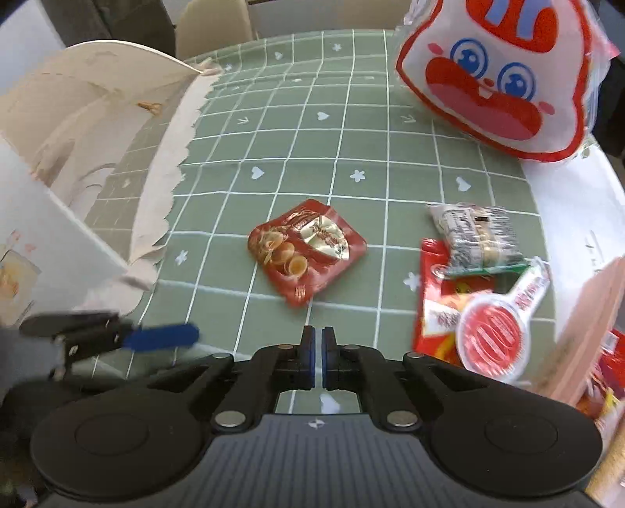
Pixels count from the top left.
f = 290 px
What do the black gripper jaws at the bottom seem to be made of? Probably plastic.
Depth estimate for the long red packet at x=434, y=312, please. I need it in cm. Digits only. 18.4
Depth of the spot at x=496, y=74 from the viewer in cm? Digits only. 17.7
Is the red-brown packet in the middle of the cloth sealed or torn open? It looks sealed.
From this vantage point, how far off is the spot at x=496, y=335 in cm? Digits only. 15.7
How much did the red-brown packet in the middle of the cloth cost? Can't tell from the photo.
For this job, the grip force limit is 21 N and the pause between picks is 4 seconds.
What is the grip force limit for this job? The grip force limit is 21 N.
